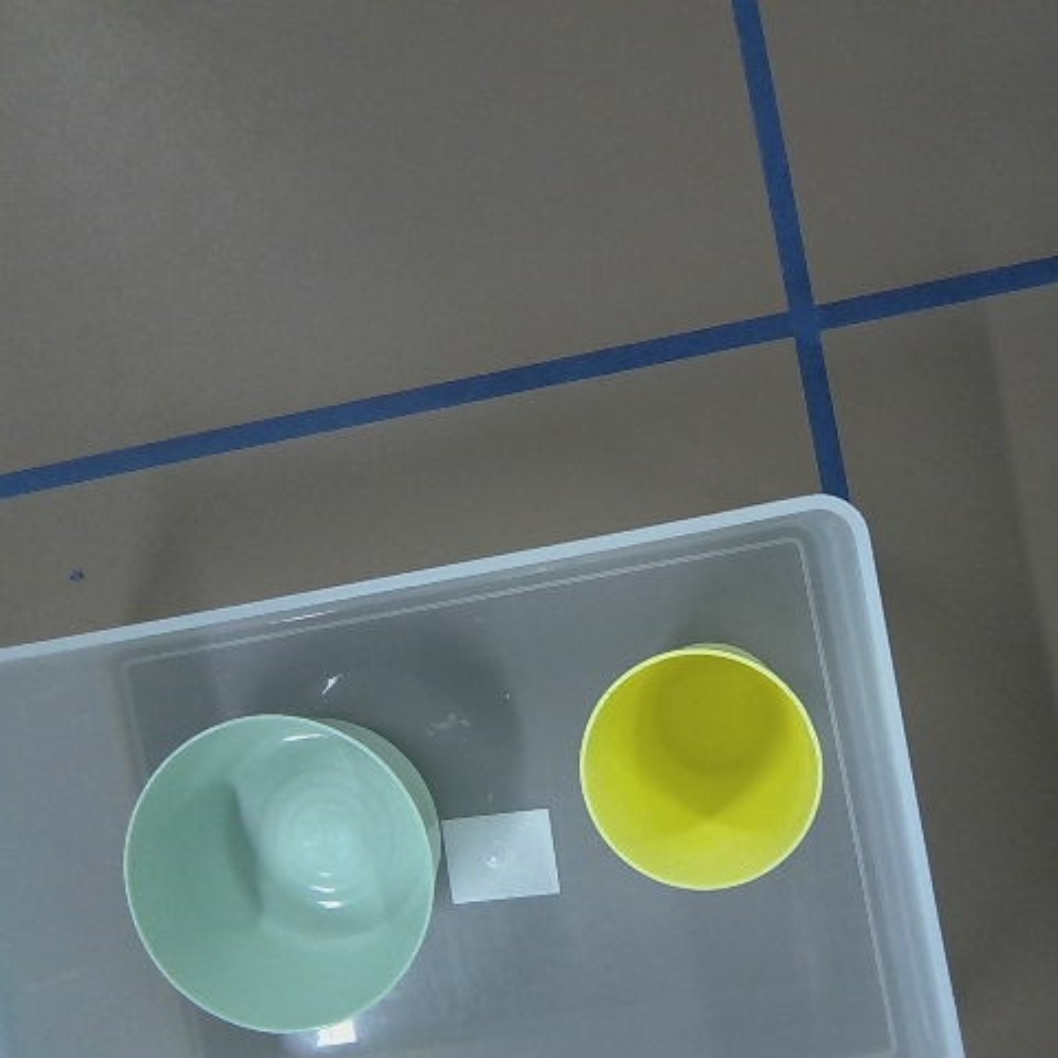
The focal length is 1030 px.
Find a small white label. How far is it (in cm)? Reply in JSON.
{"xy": [501, 854], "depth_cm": 41.6}
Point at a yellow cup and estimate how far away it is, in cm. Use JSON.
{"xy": [704, 770], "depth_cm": 40.1}
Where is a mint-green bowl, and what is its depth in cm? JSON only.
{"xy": [276, 873], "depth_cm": 42.6}
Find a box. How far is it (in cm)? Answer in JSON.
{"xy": [887, 728], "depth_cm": 31.4}
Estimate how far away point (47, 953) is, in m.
0.434
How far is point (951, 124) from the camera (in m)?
0.389
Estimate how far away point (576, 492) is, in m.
0.408
